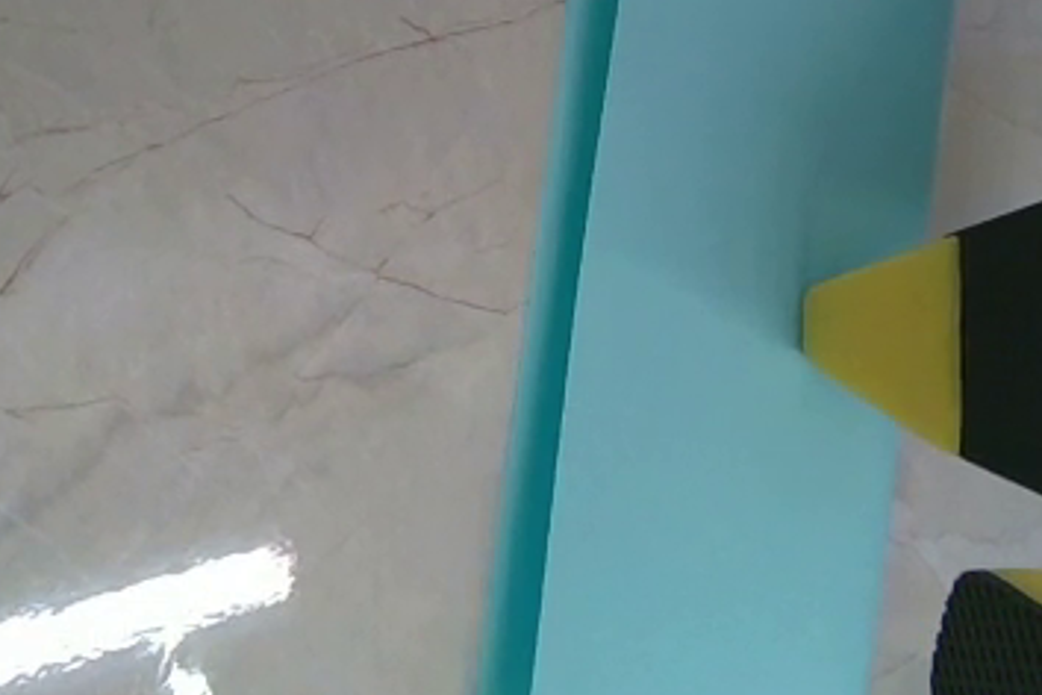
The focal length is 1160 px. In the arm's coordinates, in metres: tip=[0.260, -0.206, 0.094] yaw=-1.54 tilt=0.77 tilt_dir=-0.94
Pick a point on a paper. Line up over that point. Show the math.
Paper: at (702, 625)
Going straight down, the gripper lands at: (4, 438)
Offset right in the picture ≈ 0.134 m
Offset up in the picture ≈ -0.057 m
Picture right, in the arm's axes = (cos(yaw), sin(yaw)) = (cos(-1.54), sin(-1.54)) = (0.031, -1.000)
Picture up, in the arm's axes = (-sin(yaw), cos(yaw)) = (1.000, 0.031)
Move = offset right × picture right + offset up × picture up = 0.134 × (0.031, -1.000) + (-0.057) × (1.000, 0.031) = (-0.053, -0.136) m
New position = tip + move = (0.260, -0.206) + (-0.053, -0.136) = (0.207, -0.342) m
Distance to move = √((-0.053)² + (-0.136)²) = 0.146 m
Lined up before moving (within 0.02 m)? 0.146 ≥ 0.02, so no
